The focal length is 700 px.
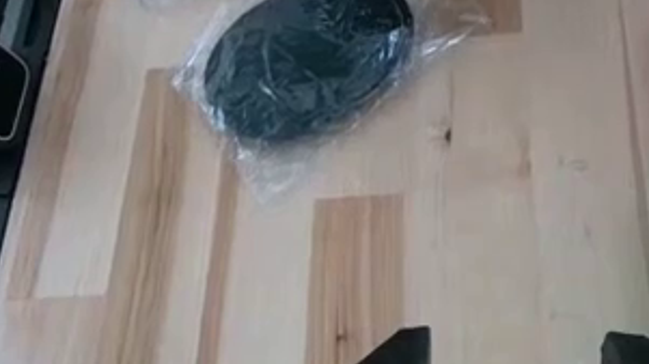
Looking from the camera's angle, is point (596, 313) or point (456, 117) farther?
point (456, 117)

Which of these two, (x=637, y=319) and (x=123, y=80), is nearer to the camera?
(x=637, y=319)

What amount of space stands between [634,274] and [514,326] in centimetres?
4.9

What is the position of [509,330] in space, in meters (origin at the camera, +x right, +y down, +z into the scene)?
(0.068, 0.055, 0.249)

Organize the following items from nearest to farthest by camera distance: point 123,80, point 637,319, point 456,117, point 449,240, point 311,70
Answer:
point 637,319 → point 449,240 → point 456,117 → point 311,70 → point 123,80

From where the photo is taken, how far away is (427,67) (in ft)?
1.017

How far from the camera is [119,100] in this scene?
0.351 metres

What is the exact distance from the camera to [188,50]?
35.3cm

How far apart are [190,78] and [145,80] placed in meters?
0.023

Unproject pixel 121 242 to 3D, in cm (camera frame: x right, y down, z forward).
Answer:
(-8.4, 2.6, 31.6)

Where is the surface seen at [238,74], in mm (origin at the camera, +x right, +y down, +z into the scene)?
(-37, -48, 335)

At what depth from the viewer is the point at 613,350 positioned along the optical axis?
0.093 metres

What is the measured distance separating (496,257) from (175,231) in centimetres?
13.6

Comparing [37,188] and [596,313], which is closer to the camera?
[596,313]

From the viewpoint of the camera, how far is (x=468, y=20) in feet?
1.032

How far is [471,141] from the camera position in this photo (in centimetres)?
28.8

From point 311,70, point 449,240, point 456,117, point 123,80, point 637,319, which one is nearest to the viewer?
point 637,319

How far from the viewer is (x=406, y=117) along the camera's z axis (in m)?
0.302

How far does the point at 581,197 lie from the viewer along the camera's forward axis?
0.862 ft

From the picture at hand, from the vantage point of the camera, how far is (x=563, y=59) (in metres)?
0.292

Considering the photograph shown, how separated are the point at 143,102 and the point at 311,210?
0.341 feet

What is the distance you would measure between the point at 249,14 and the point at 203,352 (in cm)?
16.2

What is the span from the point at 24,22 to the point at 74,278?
14.8 centimetres
